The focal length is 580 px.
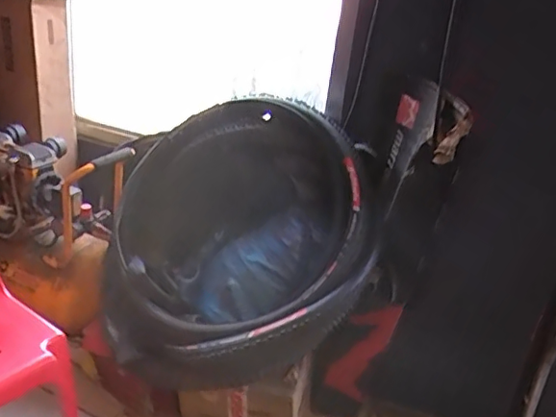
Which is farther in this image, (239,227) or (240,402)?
(239,227)

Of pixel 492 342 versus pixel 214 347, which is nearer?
pixel 214 347

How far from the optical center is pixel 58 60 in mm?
1739

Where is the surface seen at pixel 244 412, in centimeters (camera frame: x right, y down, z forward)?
(-7.7, 47.5, 133.9)

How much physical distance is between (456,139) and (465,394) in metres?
0.793

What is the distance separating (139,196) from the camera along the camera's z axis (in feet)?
5.471

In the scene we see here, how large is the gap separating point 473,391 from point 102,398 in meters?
1.015

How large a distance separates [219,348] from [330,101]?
0.699 m

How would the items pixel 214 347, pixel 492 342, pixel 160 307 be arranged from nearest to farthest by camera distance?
pixel 214 347
pixel 160 307
pixel 492 342

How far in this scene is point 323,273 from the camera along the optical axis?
1.269 metres

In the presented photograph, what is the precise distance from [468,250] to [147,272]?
2.515 ft

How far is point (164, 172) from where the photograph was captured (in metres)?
1.641

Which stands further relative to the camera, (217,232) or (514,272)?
(217,232)

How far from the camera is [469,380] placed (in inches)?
62.48

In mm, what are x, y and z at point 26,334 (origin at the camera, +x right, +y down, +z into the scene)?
(-500, 251, 1145)

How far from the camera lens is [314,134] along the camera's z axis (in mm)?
1415

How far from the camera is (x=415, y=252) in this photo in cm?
142.1

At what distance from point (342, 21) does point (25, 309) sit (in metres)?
0.984

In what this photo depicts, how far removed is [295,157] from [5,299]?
2.402 ft

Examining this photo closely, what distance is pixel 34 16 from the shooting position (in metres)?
1.650

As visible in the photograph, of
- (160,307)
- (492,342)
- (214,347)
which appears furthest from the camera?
(492,342)

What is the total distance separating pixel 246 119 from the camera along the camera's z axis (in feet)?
4.850

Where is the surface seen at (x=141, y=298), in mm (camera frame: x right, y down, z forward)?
(-336, 222, 1422)
